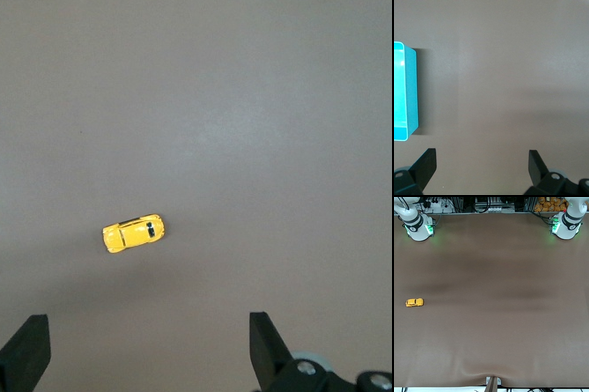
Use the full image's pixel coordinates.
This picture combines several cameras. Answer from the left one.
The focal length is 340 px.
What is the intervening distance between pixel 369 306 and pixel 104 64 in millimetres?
632

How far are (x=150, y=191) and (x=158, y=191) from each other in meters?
0.012

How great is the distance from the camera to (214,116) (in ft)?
1.941

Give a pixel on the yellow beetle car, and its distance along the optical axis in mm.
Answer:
(135, 234), 554 mm

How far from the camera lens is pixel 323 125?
0.600m

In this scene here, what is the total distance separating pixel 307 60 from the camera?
592mm

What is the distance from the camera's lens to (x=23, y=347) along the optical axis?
0.120m

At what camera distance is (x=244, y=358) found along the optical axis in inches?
24.41

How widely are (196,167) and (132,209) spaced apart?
134mm

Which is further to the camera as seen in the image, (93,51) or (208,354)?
(208,354)

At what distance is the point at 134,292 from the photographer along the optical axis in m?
0.606

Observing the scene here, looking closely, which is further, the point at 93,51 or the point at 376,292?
the point at 376,292

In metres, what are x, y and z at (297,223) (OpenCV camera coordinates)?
(0.176, 0.048, 0.609)

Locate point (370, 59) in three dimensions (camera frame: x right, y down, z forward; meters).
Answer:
(0.296, -0.233, 0.596)

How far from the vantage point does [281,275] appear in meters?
0.614

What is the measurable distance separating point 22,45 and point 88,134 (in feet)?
0.633

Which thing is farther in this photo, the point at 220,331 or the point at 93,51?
the point at 220,331

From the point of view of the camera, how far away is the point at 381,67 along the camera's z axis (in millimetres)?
597
